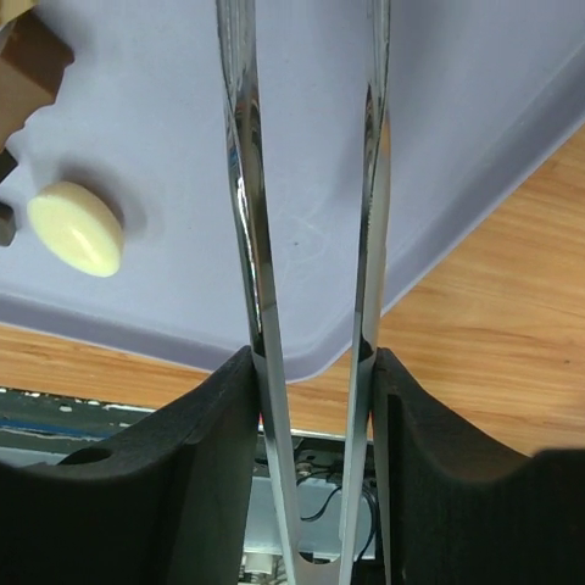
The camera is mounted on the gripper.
Q1. Which way should the gripper drift, right or left, to steer clear of the tray at pixel <505, 67>?
A1. left

Q2. Which side edge, left or right, would the tray at pixel <505, 67> leave the frame through if it took the shortest horizontal path out?
A2. right

